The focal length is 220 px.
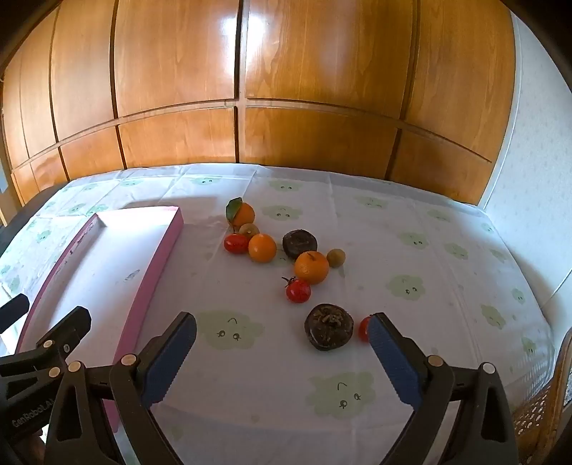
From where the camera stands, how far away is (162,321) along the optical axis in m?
0.20

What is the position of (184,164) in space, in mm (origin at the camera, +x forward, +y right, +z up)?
(525, -265, 233)

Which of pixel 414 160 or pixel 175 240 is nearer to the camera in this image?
pixel 175 240

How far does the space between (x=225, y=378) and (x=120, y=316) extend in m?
0.14

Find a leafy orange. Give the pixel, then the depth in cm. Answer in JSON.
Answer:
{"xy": [244, 213], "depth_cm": 30.2}

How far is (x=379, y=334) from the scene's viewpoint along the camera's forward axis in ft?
0.30

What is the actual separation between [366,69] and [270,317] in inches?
20.41

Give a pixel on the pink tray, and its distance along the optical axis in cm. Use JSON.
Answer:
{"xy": [157, 264], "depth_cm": 23.0}

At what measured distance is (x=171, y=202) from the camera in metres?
0.36

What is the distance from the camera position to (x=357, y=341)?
0.667 feet

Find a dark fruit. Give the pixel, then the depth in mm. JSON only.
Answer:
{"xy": [329, 330], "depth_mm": 190}

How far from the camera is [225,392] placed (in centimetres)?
15.8

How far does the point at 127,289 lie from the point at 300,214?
0.28 metres

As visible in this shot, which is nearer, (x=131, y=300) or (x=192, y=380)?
(x=192, y=380)

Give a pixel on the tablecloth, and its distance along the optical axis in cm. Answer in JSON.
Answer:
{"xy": [410, 229], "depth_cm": 36.3}

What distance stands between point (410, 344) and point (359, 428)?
0.13 meters

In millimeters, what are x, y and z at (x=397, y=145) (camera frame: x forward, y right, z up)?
(447, 287, 259)

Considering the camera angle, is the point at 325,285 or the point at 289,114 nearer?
the point at 325,285

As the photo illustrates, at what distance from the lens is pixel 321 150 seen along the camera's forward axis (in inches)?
19.01

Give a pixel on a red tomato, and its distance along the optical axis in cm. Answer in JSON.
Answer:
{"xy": [297, 290], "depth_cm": 22.8}

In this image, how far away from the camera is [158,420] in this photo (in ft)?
0.41

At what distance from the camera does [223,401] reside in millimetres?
151
